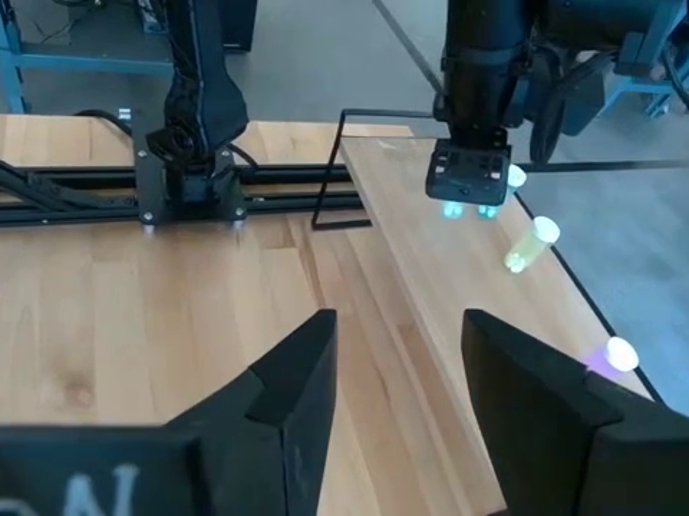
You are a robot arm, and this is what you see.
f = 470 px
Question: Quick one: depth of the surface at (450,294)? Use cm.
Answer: Somewhere near 43.2 centimeters.

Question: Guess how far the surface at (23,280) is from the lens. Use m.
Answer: It's about 0.478 meters away.

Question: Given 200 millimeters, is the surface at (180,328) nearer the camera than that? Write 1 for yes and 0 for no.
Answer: 0

